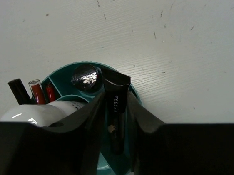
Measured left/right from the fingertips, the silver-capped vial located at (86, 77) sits 3 cm left.
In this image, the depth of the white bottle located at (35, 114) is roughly 10 cm.
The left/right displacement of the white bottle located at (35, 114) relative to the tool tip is 5 cm left.
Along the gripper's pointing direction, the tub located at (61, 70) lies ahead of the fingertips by 6 cm.
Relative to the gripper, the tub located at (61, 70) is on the left.
